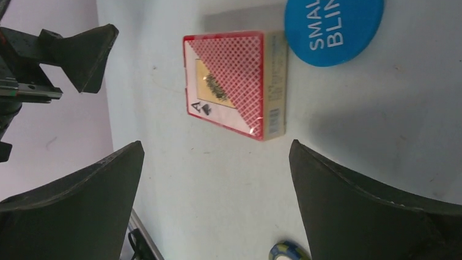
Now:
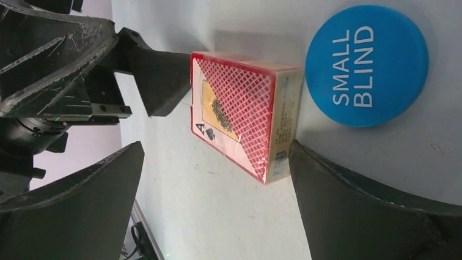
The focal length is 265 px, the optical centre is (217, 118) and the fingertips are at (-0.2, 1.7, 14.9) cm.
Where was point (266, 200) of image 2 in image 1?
[261, 162]
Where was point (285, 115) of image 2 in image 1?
[275, 73]
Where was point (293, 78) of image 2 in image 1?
[279, 37]
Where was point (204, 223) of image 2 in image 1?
[203, 207]
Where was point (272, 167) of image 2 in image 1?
[268, 125]
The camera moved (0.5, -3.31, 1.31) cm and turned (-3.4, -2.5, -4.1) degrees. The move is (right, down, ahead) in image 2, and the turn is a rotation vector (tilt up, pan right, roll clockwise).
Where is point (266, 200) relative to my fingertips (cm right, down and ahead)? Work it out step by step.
Match in image 1: (261, 162)
Lens distortion: small
Corrected for the turn = (261, 162) rotated by (3.4, 2.5, 4.1) degrees = (270, 150)
Shift in y = 150 - 200 = -50 px
Pixels from centre = 150 - 118 = 32 px
Depth = (focal length * move down - pixels from centre * move ahead) / shift = (265 * (-3.31) - 32 * 1.31) / (-50) = (-877.15 - 41.92) / (-50) = -919.07 / (-50) = 18.4 cm
Right of the camera = (x - centre x) * depth / focal length = (266 - 217) * 18.4 / 265 = 3.4 cm
Down from the camera = (y - centre y) * depth / focal length = (200 - 118) * 18.4 / 265 = 5.7 cm
From the fingertips = (right, down, depth) - fingertips = (3.4, 5.7, 18.4) - (-0.2, 1.7, 14.9) = (3.6, 4.0, 3.5) cm
Between the fingers? no
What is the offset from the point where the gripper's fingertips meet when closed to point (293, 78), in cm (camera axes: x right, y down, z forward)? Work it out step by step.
Match in image 1: (279, 37)
Lens distortion: small
Corrected for the turn = (279, 37) rotated by (3.4, 2.5, 4.1) degrees = (299, 24)
Shift in y = 24 - 78 = -54 px
Pixels from centre = 24 - 118 = -94 px
Depth = (focal length * move down - pixels from centre * move ahead) / shift = (265 * (-3.31) - (-94) * 1.31) / (-54) = (-877.15 - (-123.14)) / (-54) = -754.01 / (-54) = 14.0 cm
Right of the camera = (x - centre x) * depth / focal length = (293 - 217) * 14.0 / 265 = 4.0 cm
Down from the camera = (y - centre y) * depth / focal length = (78 - 118) * 14.0 / 265 = -2.1 cm
From the fingertips = (right, down, depth) - fingertips = (4.0, -2.1, 14.0) - (-0.2, 1.7, 14.9) = (4.2, -3.8, -0.9) cm
Between the fingers? no
